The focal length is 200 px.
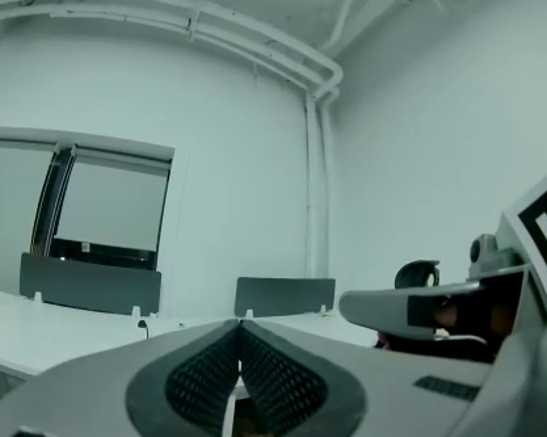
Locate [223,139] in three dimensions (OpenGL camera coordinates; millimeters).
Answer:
(-340, 562, -1321)

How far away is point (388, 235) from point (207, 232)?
4.105 ft

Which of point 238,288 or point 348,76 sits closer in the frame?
point 238,288

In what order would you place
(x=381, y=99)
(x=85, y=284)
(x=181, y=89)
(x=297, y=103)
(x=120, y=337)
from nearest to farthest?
1. (x=120, y=337)
2. (x=85, y=284)
3. (x=181, y=89)
4. (x=381, y=99)
5. (x=297, y=103)

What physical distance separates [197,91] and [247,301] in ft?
4.993

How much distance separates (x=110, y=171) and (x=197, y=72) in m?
1.021

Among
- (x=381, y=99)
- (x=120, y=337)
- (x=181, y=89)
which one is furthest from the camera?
(x=381, y=99)

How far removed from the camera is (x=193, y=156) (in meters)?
1.183

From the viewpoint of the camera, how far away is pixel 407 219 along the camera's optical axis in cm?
128.0

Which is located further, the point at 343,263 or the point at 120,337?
the point at 343,263

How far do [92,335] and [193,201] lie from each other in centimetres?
87.0

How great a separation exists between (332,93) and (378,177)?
3.195 ft

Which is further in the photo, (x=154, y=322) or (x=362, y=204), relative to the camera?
(x=362, y=204)

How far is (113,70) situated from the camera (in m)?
0.953

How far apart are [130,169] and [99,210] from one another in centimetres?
34.5

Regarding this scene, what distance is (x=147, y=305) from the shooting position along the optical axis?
2.714ft

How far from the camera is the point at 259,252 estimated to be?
1.321 m

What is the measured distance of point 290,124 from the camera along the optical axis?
5.587ft

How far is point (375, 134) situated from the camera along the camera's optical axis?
1555 mm

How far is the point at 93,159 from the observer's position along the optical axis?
0.975 m

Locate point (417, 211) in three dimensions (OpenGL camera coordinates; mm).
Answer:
(972, 49, -1226)

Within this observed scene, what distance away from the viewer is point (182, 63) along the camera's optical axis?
125.6 centimetres

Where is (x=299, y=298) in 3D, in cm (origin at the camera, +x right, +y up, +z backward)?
(18.6, -53.7, -129.1)
